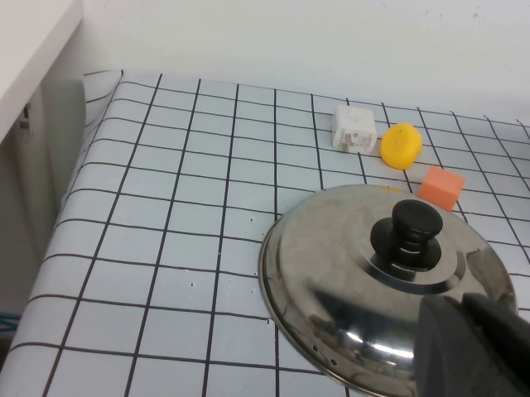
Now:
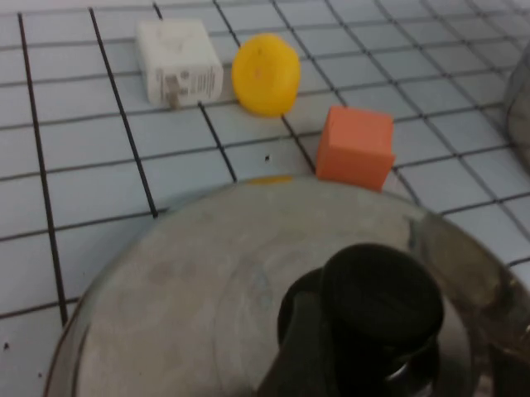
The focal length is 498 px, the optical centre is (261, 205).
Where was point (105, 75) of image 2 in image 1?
[312, 128]
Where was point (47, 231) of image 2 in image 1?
[274, 185]
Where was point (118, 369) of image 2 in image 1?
[306, 225]
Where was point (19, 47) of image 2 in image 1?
[272, 105]
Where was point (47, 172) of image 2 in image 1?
[277, 163]
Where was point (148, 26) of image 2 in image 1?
[342, 107]
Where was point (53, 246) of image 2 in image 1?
[275, 192]
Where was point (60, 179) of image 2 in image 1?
[283, 167]
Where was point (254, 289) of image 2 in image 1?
[365, 216]
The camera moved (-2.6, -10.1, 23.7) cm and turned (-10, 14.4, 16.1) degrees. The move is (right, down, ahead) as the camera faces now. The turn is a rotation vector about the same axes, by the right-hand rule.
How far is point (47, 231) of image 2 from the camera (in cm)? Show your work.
In image 1: (274, 185)
Lens distortion: small
Without the rotation = (274, 185) rotated by (10, -14.4, -16.1) degrees = (128, 111)
Shift in y = 111 − 231 = -120 px
Pixels from centre = 111 − 205 = -94 px
Depth = (focal length × move down − pixels from centre × move ahead) / shift = (498 × (-10.1) − (-94) × 23.7) / (-120) = (-5029.8 − (-2227.8)) / (-120) = -2802 / (-120) = 23.4 cm
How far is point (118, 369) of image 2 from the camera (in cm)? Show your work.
In image 1: (306, 225)
Lens distortion: small
Without the rotation = (306, 225) rotated by (10, -14.4, -16.1) degrees = (173, 142)
Shift in y = 142 − 369 = -227 px
Pixels from centre = 142 − 205 = -63 px
Depth = (focal length × move down − pixels from centre × move ahead) / shift = (498 × (-10.1) − (-63) × 23.7) / (-227) = (-5029.8 − (-1493.1)) / (-227) = -3536.7 / (-227) = 15.6 cm
